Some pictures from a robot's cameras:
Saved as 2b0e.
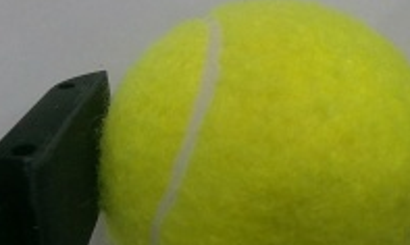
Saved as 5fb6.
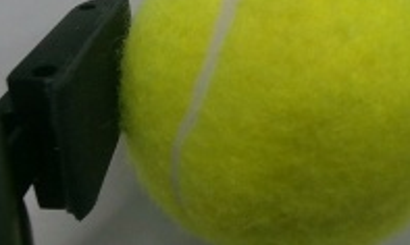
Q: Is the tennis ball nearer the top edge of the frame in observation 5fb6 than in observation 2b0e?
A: yes
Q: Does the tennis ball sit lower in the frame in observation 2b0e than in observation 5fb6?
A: yes
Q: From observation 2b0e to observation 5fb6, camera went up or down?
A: down
